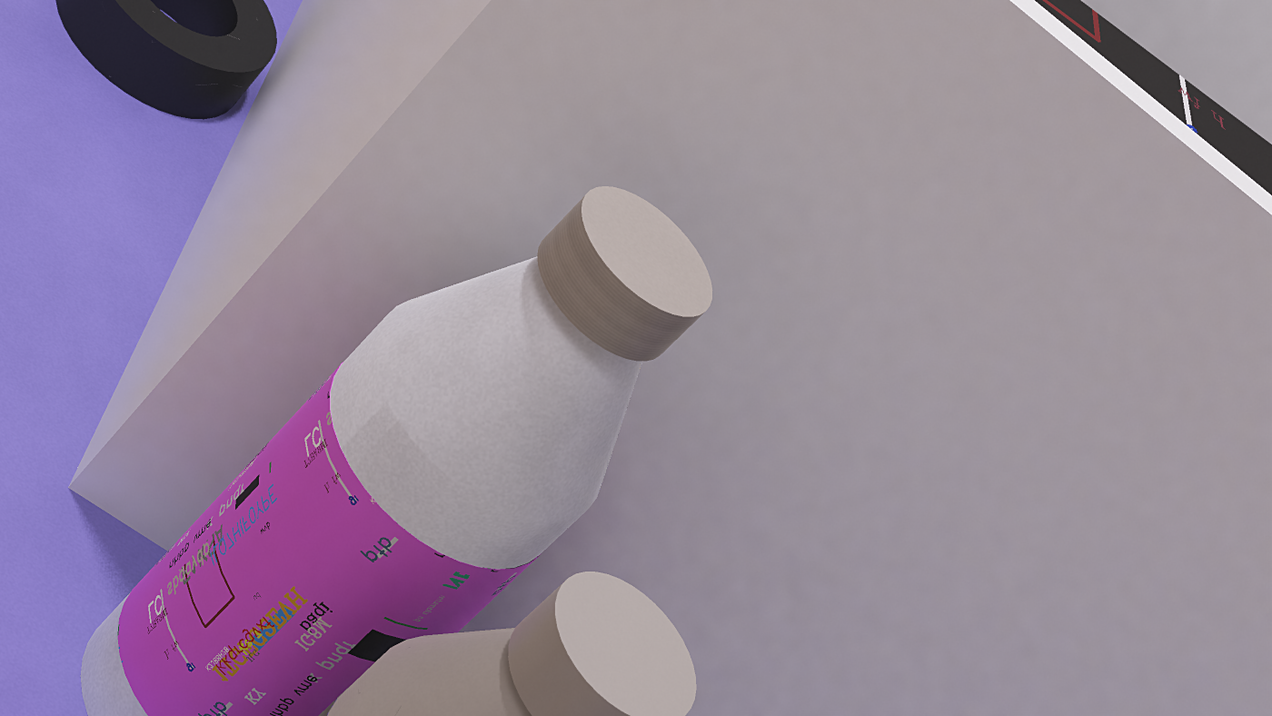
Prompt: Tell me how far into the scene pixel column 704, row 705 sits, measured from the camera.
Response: about 541 mm

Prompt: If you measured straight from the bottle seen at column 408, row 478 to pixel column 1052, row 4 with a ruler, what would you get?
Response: about 243 mm

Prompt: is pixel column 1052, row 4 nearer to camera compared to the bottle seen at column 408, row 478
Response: no

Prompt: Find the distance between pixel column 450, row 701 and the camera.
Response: about 400 mm

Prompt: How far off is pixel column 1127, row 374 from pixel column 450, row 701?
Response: about 160 mm

